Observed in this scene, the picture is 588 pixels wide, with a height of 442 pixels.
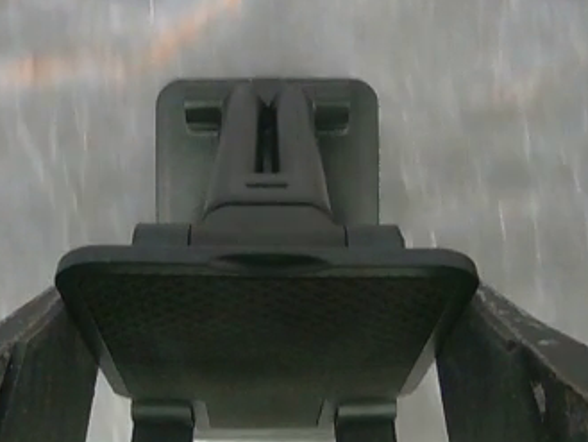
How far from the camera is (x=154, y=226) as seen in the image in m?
0.123

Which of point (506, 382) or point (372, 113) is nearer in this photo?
point (506, 382)

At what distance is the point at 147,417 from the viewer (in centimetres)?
16.2

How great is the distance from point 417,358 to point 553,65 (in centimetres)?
15.8

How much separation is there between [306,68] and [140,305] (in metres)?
0.160

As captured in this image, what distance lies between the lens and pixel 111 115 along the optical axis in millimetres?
258

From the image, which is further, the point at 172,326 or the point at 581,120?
the point at 581,120

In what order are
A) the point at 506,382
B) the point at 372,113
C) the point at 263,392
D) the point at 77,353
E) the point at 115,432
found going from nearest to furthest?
the point at 506,382, the point at 77,353, the point at 263,392, the point at 372,113, the point at 115,432

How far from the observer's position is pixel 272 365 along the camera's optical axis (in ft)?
0.463

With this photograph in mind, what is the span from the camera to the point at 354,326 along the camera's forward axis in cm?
12.6

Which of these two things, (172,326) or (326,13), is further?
(326,13)

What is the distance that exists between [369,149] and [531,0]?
94mm

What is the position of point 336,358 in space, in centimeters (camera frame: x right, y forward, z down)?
(0.8, 13.9, 2.7)

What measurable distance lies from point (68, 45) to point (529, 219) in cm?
18.1

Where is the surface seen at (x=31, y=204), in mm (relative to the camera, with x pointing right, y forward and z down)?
(-97, 255, -6)

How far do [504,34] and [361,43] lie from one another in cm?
5.3

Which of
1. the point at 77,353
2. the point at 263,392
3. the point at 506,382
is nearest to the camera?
the point at 506,382

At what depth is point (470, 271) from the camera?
0.113 meters

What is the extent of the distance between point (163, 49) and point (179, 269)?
17.1 centimetres

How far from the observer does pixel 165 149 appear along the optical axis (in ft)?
0.723

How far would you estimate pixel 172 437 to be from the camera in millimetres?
166

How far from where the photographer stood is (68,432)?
121 mm

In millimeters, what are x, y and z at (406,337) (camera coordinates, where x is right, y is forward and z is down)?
(21, 131, 21)
